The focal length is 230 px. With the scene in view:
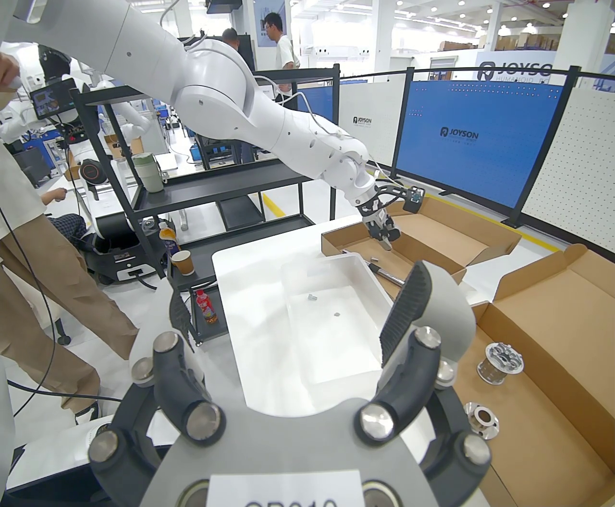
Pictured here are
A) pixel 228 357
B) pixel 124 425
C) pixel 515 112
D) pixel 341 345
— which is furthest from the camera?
pixel 515 112

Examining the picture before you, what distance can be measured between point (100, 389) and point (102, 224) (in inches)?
39.90

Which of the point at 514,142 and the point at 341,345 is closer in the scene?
the point at 341,345

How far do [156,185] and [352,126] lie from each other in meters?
3.165

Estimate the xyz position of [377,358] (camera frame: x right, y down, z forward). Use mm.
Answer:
(146, 205, 425)

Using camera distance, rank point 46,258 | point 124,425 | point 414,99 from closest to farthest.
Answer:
point 124,425 < point 46,258 < point 414,99

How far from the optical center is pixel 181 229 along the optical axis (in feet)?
7.646

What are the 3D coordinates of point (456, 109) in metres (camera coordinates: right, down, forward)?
(1.463, -1.289, 2.035)

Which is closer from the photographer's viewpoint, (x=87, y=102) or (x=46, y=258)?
(x=87, y=102)

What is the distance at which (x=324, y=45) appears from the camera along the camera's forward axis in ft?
13.151

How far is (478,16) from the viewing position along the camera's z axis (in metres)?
3.235

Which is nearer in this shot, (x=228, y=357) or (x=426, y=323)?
(x=426, y=323)

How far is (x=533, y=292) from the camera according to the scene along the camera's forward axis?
435mm

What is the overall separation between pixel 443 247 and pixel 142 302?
5.725 feet

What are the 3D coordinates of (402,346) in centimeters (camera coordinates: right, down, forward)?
(3.5, 3.4, 7.8)

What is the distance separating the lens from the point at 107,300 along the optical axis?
1002 millimetres

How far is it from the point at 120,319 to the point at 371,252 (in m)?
1.132

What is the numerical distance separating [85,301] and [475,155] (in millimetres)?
2891

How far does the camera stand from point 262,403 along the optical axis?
37.5 cm

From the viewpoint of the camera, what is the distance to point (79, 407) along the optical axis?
880 millimetres

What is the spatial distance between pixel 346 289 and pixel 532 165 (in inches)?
83.74

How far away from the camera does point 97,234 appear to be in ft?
4.963

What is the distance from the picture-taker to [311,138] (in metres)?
0.450
